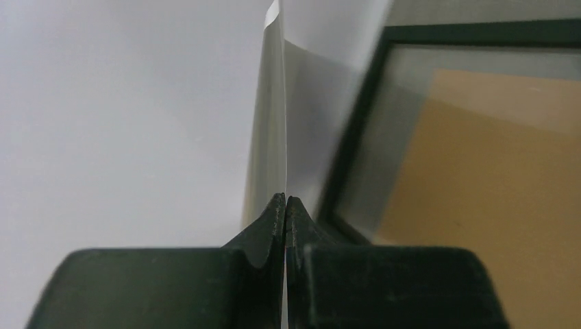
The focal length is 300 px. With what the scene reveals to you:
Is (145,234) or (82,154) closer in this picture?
(82,154)

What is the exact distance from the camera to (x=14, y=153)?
33.2 cm

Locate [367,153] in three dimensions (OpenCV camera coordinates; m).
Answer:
(0.122, -0.020, 0.466)

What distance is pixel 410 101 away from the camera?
1.351 feet

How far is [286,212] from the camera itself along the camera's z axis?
117 millimetres

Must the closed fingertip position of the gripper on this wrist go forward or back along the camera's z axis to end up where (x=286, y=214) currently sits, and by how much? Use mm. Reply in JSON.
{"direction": "back", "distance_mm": 34}

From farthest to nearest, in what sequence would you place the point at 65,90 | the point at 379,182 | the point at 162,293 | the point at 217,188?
the point at 217,188 → the point at 379,182 → the point at 65,90 → the point at 162,293

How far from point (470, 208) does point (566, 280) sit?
0.098 meters

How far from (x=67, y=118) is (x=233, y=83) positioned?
0.207 m

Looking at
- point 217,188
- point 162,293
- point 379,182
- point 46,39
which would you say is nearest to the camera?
point 162,293

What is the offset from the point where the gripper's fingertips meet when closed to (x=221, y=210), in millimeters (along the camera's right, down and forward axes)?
(-113, 56, 351)

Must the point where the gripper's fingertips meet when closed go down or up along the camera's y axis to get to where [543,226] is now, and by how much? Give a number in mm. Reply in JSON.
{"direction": "down", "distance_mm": 39}

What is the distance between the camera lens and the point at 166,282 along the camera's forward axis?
31 millimetres

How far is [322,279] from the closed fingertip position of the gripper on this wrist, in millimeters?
118

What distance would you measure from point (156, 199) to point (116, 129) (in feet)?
0.384

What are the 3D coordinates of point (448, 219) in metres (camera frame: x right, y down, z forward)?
(0.188, 0.063, 0.349)

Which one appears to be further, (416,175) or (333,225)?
(333,225)

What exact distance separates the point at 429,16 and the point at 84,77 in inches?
17.56

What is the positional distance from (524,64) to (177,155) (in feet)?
1.420

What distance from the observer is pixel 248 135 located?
466mm

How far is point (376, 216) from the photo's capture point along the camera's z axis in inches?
17.27

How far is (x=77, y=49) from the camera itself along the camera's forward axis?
32.6 centimetres

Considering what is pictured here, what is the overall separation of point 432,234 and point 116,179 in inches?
16.53

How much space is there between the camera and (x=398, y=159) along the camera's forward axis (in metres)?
0.418

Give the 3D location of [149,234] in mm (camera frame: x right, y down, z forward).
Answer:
(-219, 105, 456)

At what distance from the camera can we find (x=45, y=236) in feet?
1.257
